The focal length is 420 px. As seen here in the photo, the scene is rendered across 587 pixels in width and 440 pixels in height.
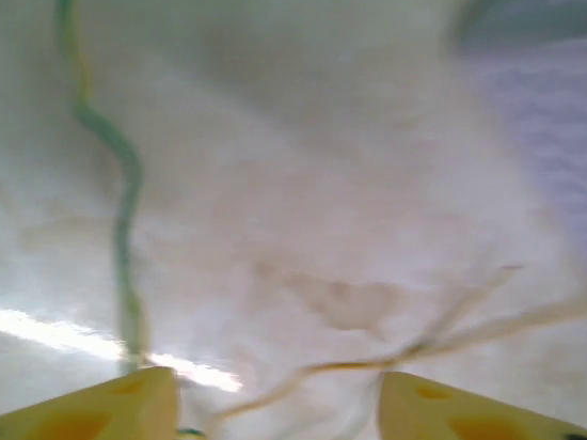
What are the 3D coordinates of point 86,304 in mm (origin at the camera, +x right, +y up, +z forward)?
(-68, -28, 133)

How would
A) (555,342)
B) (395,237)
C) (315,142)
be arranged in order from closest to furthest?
(315,142) < (395,237) < (555,342)

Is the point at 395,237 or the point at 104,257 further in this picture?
the point at 395,237

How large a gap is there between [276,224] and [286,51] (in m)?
0.058

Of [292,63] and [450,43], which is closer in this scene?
[292,63]

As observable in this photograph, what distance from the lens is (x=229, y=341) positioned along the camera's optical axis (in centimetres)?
15.9

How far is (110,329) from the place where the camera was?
0.139 meters

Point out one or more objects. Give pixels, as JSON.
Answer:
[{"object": "green cable", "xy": [127, 223]}, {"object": "yellow cable", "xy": [367, 363]}]

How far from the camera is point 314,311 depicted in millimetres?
171

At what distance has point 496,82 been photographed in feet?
0.502

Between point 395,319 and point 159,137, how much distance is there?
129 mm

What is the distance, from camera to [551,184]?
0.185 m

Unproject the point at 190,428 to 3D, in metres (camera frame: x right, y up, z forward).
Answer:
(-0.041, -0.084, 0.163)

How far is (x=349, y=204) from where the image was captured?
0.164 meters

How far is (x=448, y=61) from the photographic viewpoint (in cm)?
16.3

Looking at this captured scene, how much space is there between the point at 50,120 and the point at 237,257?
73 millimetres

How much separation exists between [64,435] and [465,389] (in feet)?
0.707

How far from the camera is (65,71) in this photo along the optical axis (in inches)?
4.48
